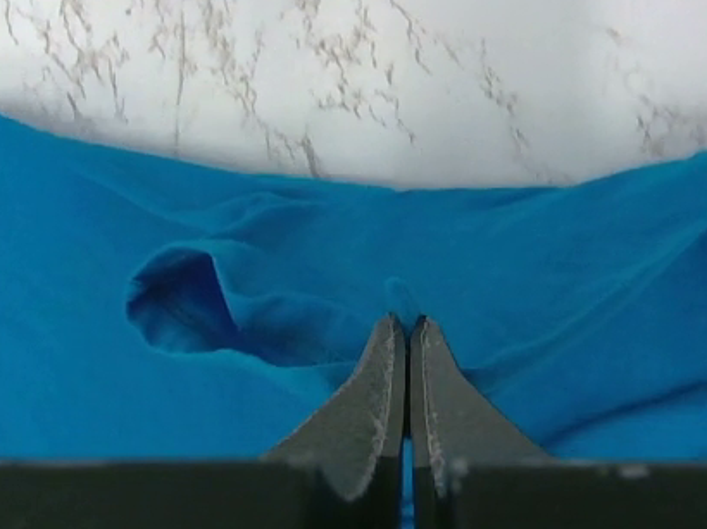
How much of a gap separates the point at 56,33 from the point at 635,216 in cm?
33.1

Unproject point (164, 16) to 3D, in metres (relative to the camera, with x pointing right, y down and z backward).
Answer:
(-0.101, -0.134, -0.370)

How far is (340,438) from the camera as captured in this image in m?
0.086

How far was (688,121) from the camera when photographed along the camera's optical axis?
275 mm

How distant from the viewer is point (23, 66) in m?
0.401

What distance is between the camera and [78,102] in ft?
1.268

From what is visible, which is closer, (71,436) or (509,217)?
(509,217)

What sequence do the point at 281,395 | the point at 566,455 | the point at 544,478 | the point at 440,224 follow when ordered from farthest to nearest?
the point at 281,395 → the point at 440,224 → the point at 566,455 → the point at 544,478

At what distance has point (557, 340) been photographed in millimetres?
267

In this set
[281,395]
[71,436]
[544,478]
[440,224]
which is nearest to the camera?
[544,478]

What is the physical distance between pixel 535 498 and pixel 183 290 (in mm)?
307

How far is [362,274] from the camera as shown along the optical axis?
0.306m

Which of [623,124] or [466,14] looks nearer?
[623,124]

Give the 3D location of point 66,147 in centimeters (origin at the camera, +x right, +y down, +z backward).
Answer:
(-15.3, -6.3, -37.4)

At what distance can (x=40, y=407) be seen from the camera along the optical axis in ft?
1.242

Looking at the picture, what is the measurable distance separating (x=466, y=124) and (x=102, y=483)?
0.957ft

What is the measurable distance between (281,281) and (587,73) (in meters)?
0.167

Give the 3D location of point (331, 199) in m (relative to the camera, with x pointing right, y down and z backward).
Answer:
(-0.009, -0.031, -0.319)

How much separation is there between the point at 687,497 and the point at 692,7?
0.999ft

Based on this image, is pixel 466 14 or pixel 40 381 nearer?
pixel 466 14

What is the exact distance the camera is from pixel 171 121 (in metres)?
0.365

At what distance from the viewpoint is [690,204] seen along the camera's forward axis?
257 millimetres

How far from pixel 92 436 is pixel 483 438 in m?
0.326
